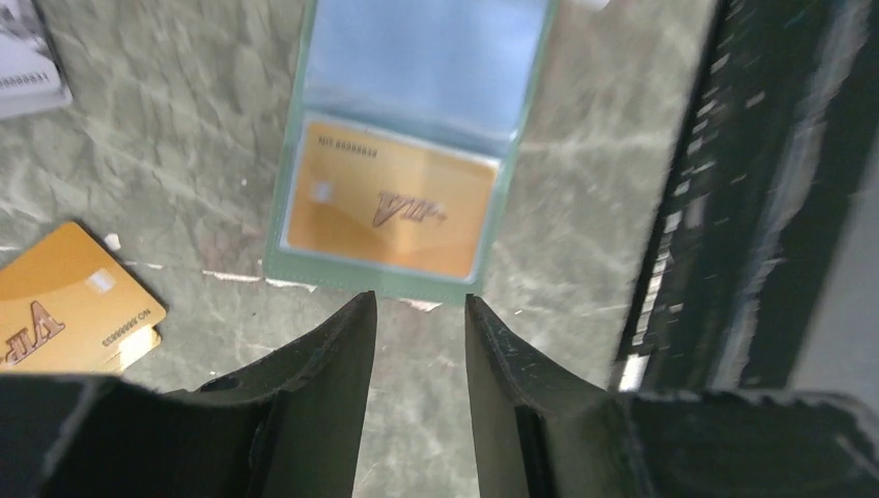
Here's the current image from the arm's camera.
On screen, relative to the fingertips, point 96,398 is lower.
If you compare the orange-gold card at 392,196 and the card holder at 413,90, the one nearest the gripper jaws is the orange-gold card.
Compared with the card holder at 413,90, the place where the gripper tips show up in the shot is lower.
